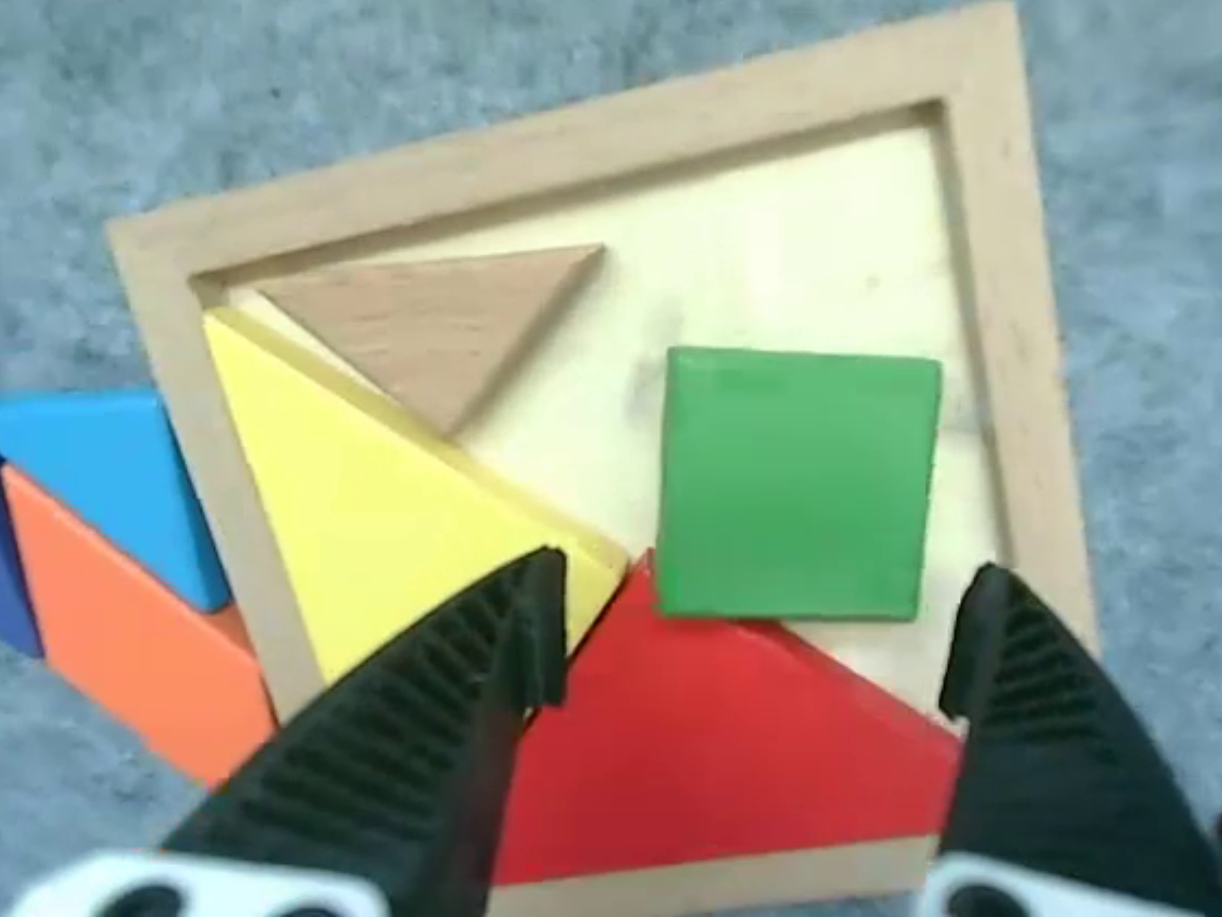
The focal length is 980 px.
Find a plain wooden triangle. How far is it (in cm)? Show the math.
Location: (438, 319)
Endpoints: (432, 261), (446, 437)
Apparent span = √((446 − 432)² + (437 − 261)²) = 177 px
Physical span ≈ 2.4 cm
Distance = focal length × physical span ÷ apparent span = 980 × 2.4 ÷ 177 = 13.3 cm
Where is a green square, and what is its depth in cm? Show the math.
Location: (798, 482)
Endpoints: (660, 480), (930, 492)
Apparent span = √((930 − 660)² + (492 − 480)²) = 270 px
Physical span ≈ 3.5 cm
Distance = focal length × physical span ÷ apparent span = 980 × 3.5 ÷ 270 = 12.7 cm
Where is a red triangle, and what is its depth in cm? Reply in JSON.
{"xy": [722, 732], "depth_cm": 14.3}
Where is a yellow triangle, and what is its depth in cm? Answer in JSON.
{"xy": [362, 504], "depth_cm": 14.0}
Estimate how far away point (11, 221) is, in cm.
14.6
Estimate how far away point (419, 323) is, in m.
0.132
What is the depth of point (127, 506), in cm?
14.6
